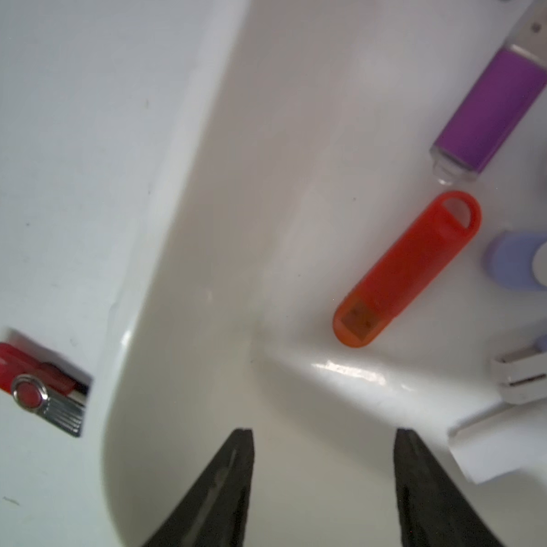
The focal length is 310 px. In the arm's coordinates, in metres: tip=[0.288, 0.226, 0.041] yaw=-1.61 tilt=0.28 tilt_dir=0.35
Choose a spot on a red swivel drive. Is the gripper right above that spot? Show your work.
Red swivel drive: pixel (444, 226)
Going straight down, the gripper lands at: (324, 385)
Offset right in the picture ~ 0.041 m
Offset up in the picture ~ 0.063 m
Picture right, in the arm's axes = (cos(yaw), sin(yaw)) = (cos(-1.61), sin(-1.61)) = (-0.039, -0.999)
Picture up, in the arm's axes = (-sin(yaw), cos(yaw)) = (0.999, -0.039)
Move = offset right * picture right + offset up * picture up = 0.041 * (-0.039, -0.999) + 0.063 * (0.999, -0.039) = (0.061, -0.043) m
New position = tip + move = (0.288, 0.226) + (0.061, -0.043) = (0.349, 0.183) m
Length of the move = sqrt(0.061**2 + (-0.043)**2) = 0.075 m
Lined up (within 0.02 m)? 0.075 >= 0.02, so no
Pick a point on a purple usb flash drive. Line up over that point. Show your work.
Purple usb flash drive: pixel (523, 65)
Going straight down, the gripper lands at: (324, 385)
Offset right in the picture ~ 0.059 m
Offset up in the picture ~ 0.107 m
Picture right, in the arm's axes = (cos(yaw), sin(yaw)) = (cos(-1.61), sin(-1.61)) = (-0.039, -0.999)
Picture up, in the arm's axes = (-sin(yaw), cos(yaw)) = (0.999, -0.039)
Move = offset right * picture right + offset up * picture up = 0.059 * (-0.039, -0.999) + 0.107 * (0.999, -0.039) = (0.105, -0.063) m
New position = tip + move = (0.288, 0.226) + (0.105, -0.063) = (0.393, 0.163) m
Length of the move = sqrt(0.105**2 + (-0.063)**2) = 0.122 m
Lined up before moving (within 0.02 m)? 0.122 >= 0.02, so no
